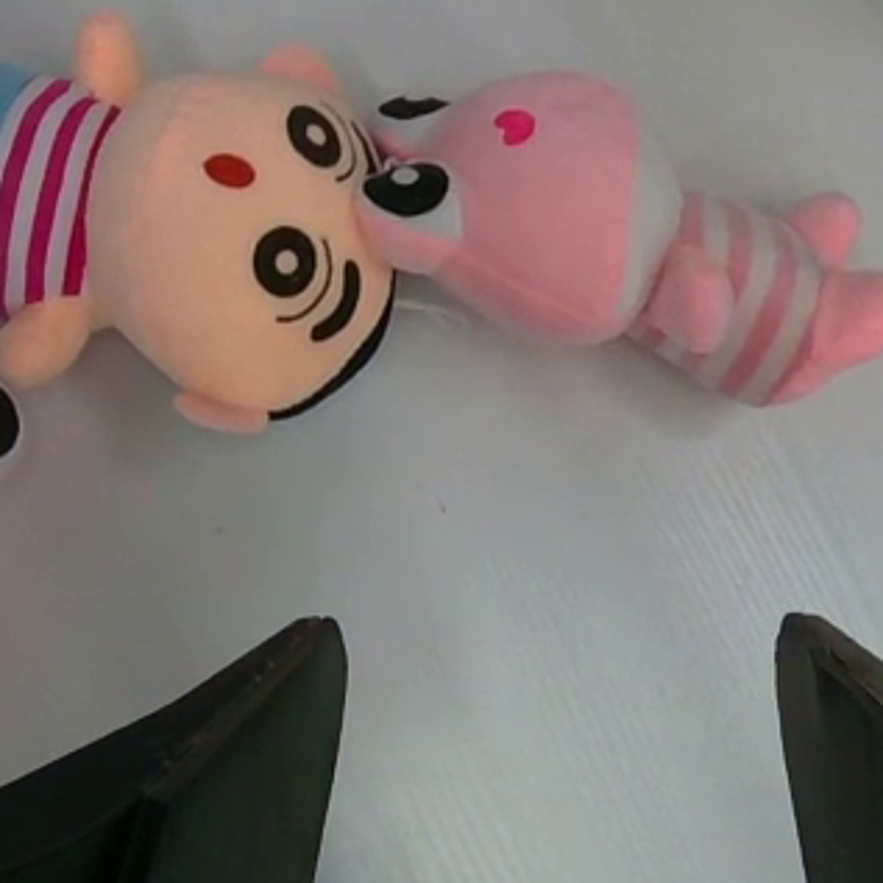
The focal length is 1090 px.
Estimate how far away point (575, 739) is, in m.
0.44
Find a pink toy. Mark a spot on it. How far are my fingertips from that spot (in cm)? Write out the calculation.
Where the fingertips would meet: at (556, 646), depth ≈ 14.9 cm
Pink toy: at (538, 199), depth ≈ 35.4 cm
Forward = object depth - fingertip depth = 35.4 - 14.9 = 20.5 cm
Right of the fingertips ≈ -0.4 cm
Down from the fingertips ≈ -11.9 cm
Total distance = sqrt(forward^2 + right^2 + down^2) = sqrt(20.5^2 + (-0.4)^2 + (-11.9)^2) = 23.7 cm
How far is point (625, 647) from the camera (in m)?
0.44
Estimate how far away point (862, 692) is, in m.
0.11
